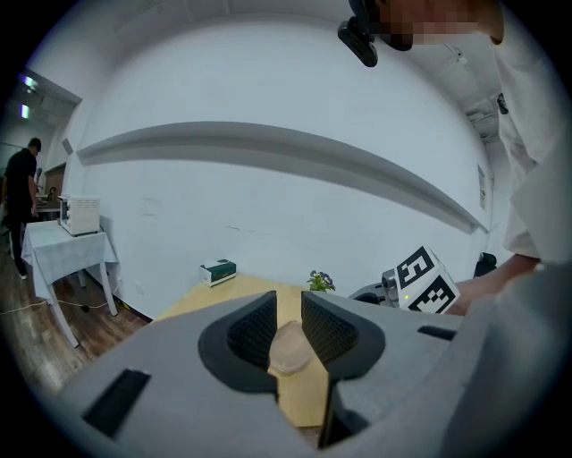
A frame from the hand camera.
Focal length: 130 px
Input: What's the distance from my viewpoint to the point at 347,119?
Output: 0.516 m
Input: What's the range from the camera to the tray located at 291,351?
Output: 0.294 m
Input: Camera distance of the point at 198,297?
Output: 0.418 m
Input: The point at 173,203 and the point at 407,224: how much farther off is the second one?
Output: 0.114 m
Input: Please report the distance between the lens and the point at 272,195.
Output: 0.676 m
Input: the depth at the point at 208,257?
Output: 0.678 m
Input: What is the depth value of the point at 272,164?
Output: 0.662 m
Input: How far is the tray located at 291,351 from the point at 347,119?
Output: 0.932 m
